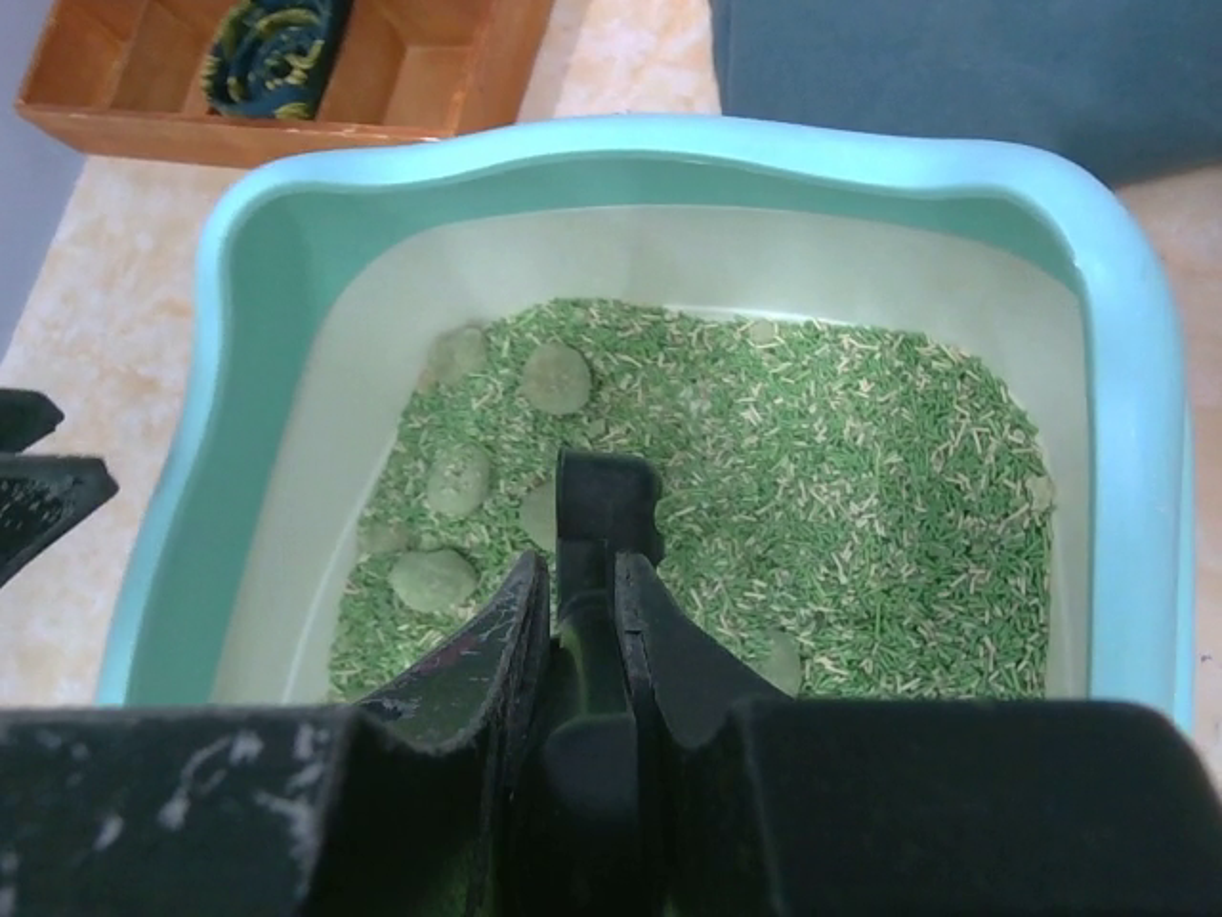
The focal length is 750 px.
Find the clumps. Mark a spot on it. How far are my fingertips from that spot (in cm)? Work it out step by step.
Where the fingertips would meet: pixel (592, 566), depth ~ 14.9 cm
Clumps: pixel (556, 377), depth ~ 34.7 cm
Ahead = object depth - fingertip depth = 34.7 - 14.9 = 19.8 cm
Right of the fingertips ~ -2.1 cm
Down from the fingertips ~ -6.1 cm
Total distance = sqrt(ahead**2 + right**2 + down**2) = sqrt(19.8**2 + (-2.1)**2 + (-6.1)**2) = 20.8 cm
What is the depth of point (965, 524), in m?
0.287
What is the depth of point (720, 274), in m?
0.311
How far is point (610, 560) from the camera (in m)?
0.173
